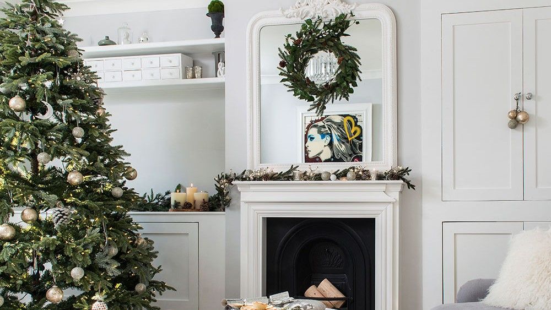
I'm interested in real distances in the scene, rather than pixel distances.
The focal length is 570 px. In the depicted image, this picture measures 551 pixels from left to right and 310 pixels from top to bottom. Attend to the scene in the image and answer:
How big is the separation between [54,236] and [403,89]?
2.22m

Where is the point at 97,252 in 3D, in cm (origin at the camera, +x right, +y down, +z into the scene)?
(-96, 52, 304)

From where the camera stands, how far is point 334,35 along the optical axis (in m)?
3.66

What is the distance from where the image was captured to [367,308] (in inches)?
142

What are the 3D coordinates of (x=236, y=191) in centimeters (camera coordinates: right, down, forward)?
(-27, 25, 381)

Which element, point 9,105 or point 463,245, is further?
point 463,245

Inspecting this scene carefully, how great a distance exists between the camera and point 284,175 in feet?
12.0

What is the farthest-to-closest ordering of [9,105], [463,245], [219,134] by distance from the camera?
[219,134], [463,245], [9,105]

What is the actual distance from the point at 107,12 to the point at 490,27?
285cm

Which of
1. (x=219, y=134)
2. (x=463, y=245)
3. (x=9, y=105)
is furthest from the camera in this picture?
(x=219, y=134)

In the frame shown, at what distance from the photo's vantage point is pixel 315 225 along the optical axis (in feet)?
12.2

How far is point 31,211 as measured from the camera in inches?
111

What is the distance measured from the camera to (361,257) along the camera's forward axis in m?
3.63

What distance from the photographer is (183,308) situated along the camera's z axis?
3.86m

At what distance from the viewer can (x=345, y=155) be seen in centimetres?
364

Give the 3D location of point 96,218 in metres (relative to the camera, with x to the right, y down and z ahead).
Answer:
(-0.94, 0.34, 2.97)

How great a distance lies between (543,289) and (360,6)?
209 cm

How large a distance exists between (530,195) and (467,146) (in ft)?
1.50

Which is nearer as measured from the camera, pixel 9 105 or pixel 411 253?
pixel 9 105

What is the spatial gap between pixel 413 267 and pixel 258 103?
4.80 feet

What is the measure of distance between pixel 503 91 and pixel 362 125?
869mm

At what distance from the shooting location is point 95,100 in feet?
10.2
